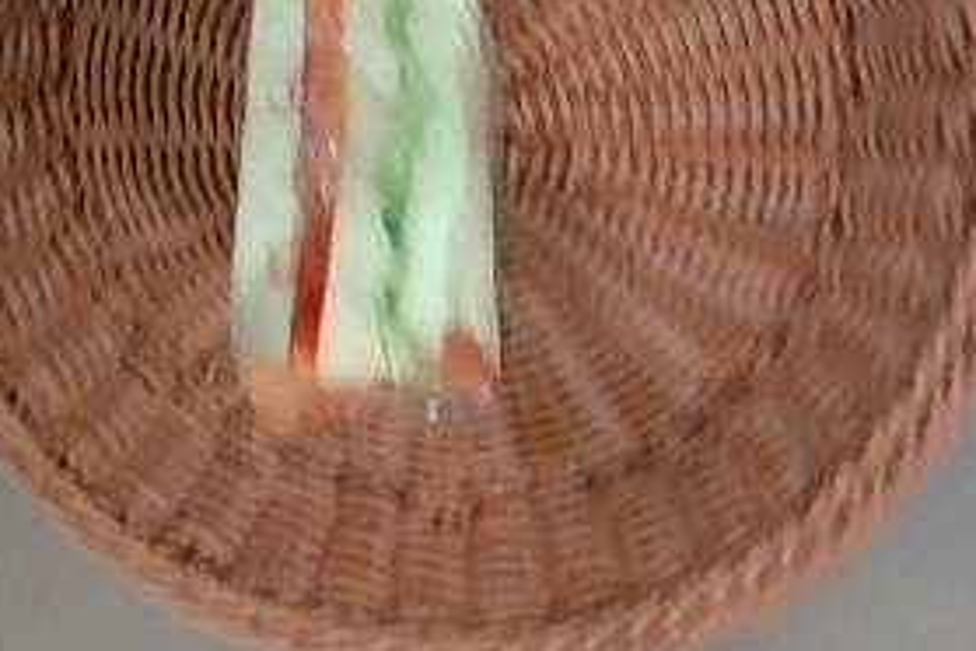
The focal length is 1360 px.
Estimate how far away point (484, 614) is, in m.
0.372
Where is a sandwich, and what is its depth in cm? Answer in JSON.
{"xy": [369, 117], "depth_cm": 30.0}
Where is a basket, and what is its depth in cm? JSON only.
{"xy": [771, 61], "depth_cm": 35.2}
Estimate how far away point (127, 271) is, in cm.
39.8
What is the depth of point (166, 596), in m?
0.373
